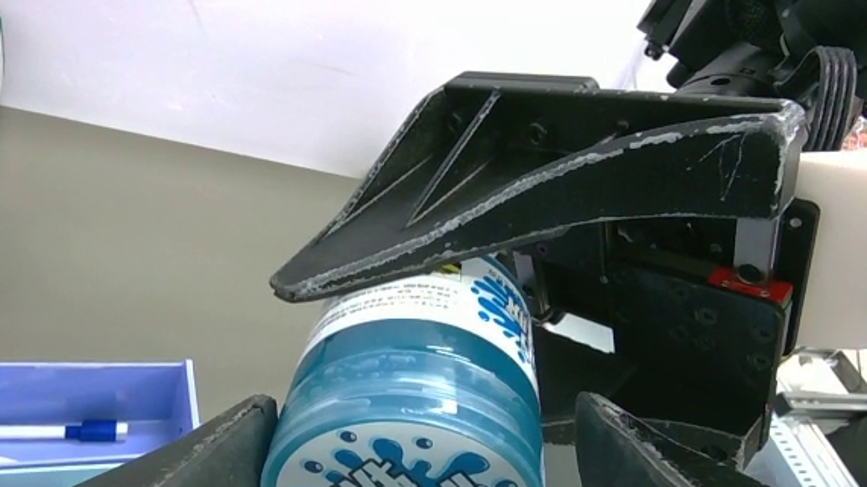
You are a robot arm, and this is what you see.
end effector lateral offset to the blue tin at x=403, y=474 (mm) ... 4 left
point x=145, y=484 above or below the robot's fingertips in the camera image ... below
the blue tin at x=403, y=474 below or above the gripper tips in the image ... below
